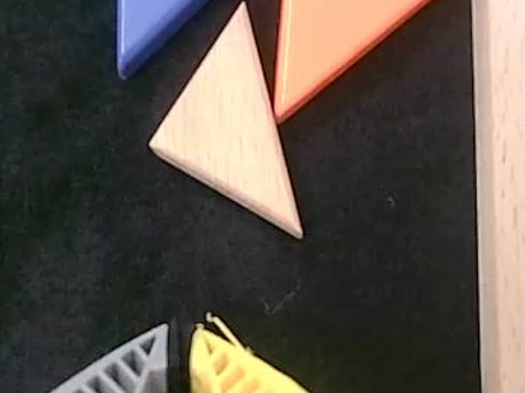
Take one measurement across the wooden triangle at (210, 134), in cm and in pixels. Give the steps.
Actual size ≈ 2.8 cm
Edges: (151, 149), (274, 119)
Size in the image = √((274 - 151)² + (149 - 119)²) = 127 px
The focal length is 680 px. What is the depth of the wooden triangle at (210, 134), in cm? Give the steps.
Distance = focal length · actual size / size in the image = 680 · 2.8 / 127 = 15.0 cm
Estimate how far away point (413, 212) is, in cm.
14.7
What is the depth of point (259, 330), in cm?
14.4
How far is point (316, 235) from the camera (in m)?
0.15
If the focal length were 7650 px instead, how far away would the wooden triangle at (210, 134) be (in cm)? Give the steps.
Distance = focal length · actual size / size in the image = 7650 · 2.8 / 127 = 168.7 cm
